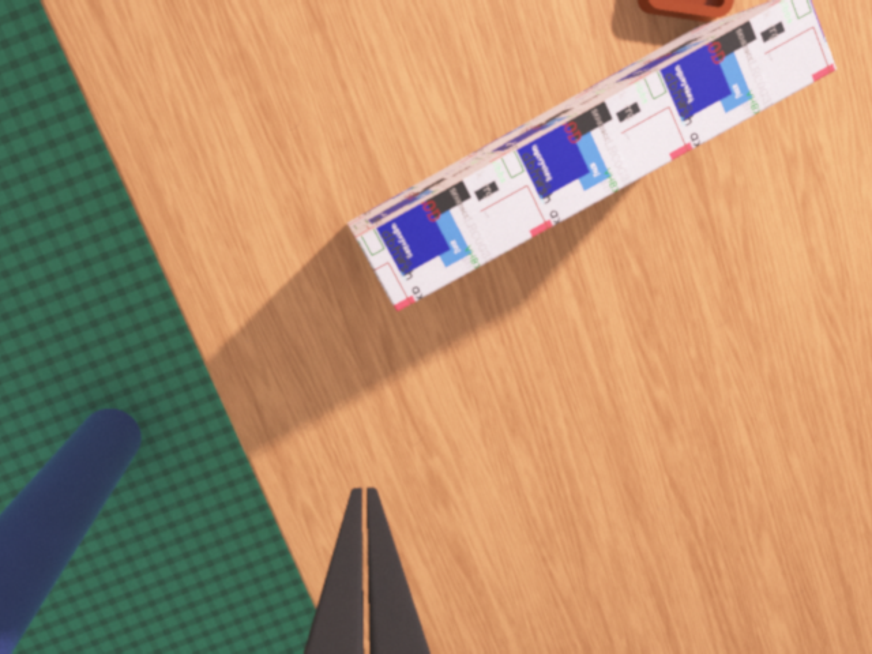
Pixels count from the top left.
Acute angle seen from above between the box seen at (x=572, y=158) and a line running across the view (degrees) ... 28°
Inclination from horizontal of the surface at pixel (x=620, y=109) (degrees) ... 0°
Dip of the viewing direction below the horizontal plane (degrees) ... 75°
